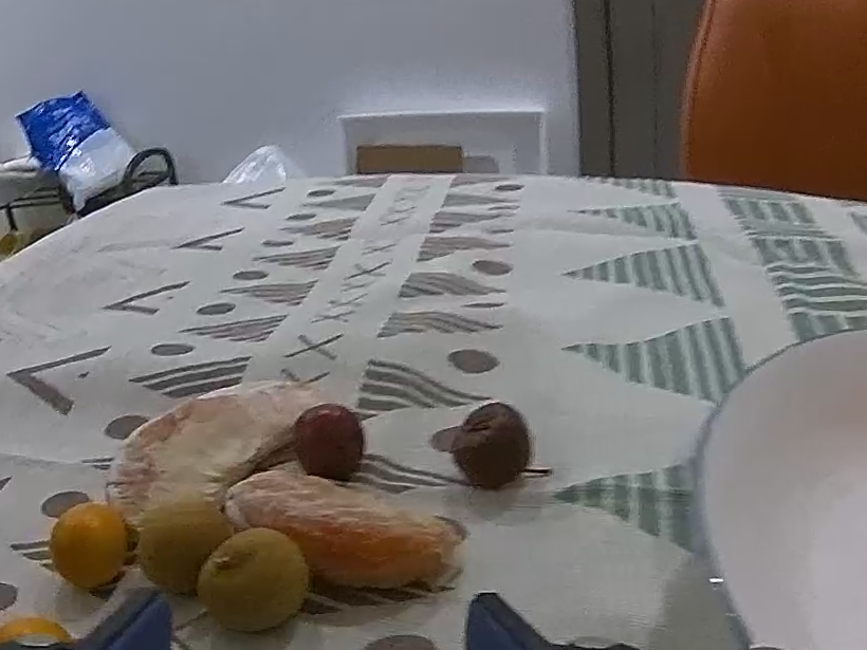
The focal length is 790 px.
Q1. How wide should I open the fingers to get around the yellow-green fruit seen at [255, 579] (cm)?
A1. 2.9 cm, roughly.

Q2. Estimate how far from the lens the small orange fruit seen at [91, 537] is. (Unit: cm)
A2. Maybe 22.0 cm.

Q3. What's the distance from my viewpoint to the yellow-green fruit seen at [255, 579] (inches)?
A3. That's 7.6 in.

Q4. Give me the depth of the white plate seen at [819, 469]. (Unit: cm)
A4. I'd estimate 19.6 cm.

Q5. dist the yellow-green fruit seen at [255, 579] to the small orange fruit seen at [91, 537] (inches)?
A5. Looks like 2.2 in.

